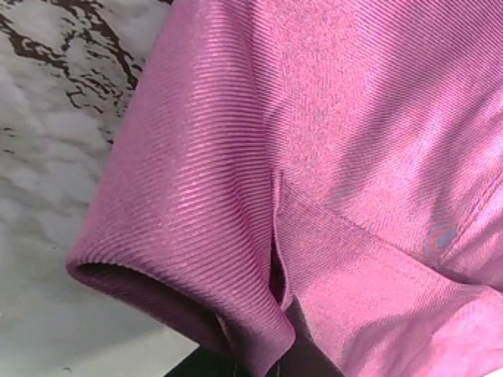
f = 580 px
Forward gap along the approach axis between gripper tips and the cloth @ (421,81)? Approximately 29 millimeters
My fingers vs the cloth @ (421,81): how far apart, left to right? 36 millimeters to the right
